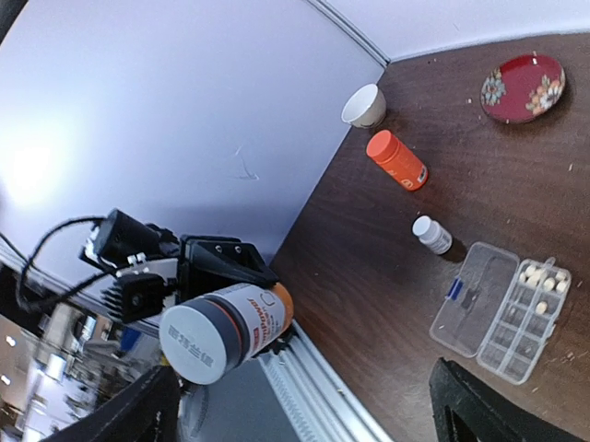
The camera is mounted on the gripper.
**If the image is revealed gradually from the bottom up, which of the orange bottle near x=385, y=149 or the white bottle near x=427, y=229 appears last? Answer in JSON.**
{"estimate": "the orange bottle"}

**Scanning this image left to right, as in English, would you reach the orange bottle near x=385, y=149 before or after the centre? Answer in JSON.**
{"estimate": "after"}

